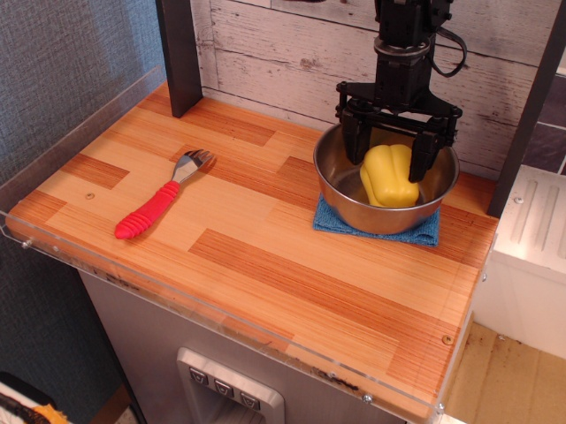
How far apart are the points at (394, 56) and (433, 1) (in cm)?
4.3
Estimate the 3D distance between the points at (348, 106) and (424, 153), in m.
0.074
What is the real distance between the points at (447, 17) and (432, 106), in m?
0.064
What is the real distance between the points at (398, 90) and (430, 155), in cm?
5.6
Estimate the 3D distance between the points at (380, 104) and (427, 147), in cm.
4.9
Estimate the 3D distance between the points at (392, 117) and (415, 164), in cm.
4.3
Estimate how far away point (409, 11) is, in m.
0.362
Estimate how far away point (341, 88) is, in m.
0.435
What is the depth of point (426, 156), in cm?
41.8
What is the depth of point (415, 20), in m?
0.364
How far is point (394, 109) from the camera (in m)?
0.411
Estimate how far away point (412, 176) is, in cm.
43.8
